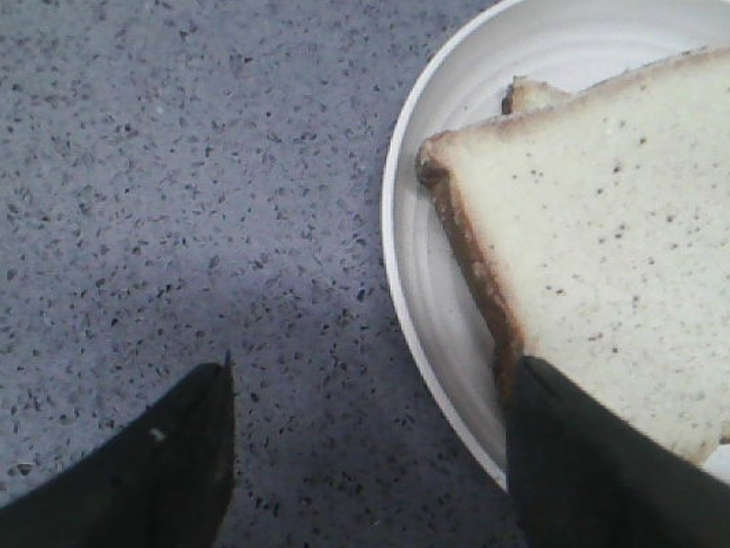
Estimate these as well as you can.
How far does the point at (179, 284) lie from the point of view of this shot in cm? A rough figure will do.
20 cm.

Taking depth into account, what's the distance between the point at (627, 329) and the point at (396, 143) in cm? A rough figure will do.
8 cm.

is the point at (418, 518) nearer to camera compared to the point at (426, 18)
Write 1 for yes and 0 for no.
1

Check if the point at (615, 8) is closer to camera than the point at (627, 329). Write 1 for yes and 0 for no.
0

